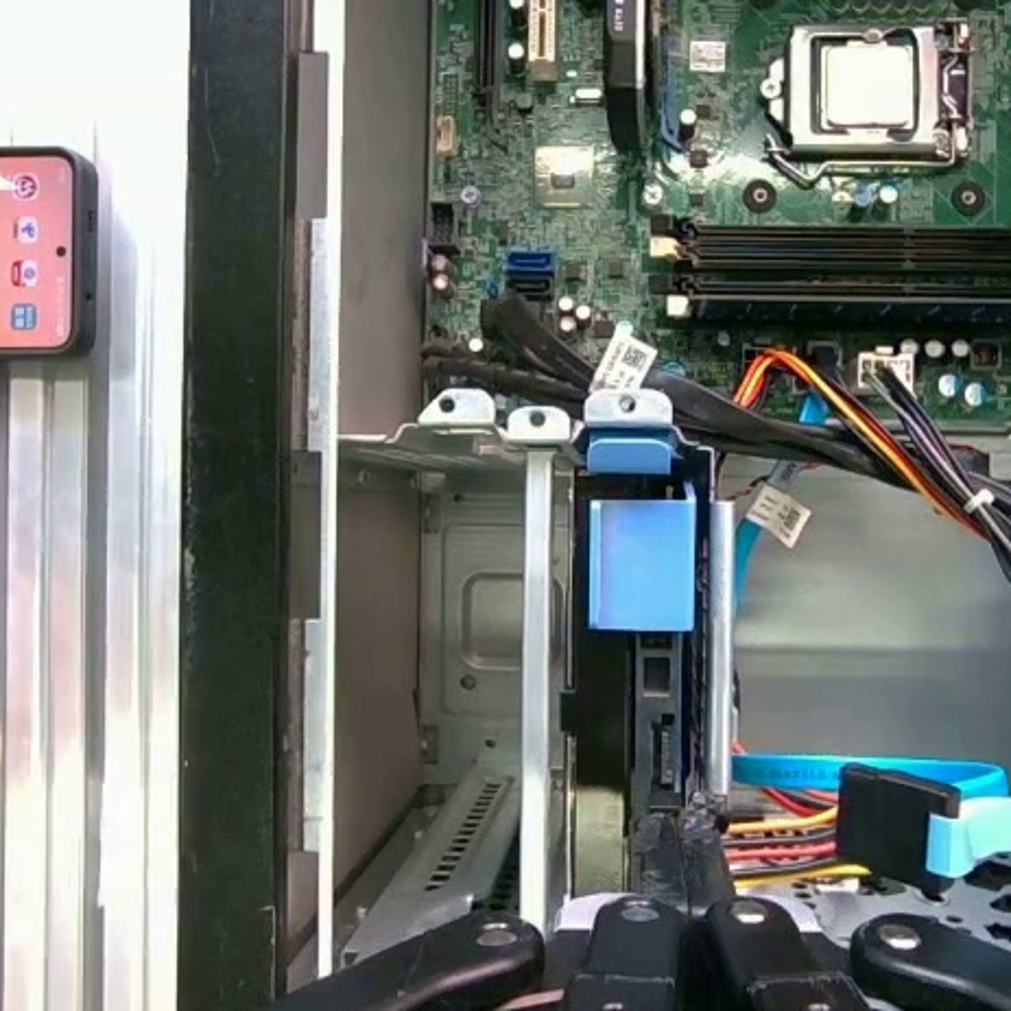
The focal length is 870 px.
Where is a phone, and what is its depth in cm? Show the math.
Location: (9, 210)
Endpoints: (12, 149), (12, 354)
Span in the image = 354 − 149 = 205 px
Actual span ≈ 7.7 cm
Depth = focal length × actual span / span in the image = 870 × 7.7 / 205 = 32.7 cm
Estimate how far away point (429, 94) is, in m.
0.317
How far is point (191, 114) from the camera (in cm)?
15.7
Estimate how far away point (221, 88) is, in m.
0.156
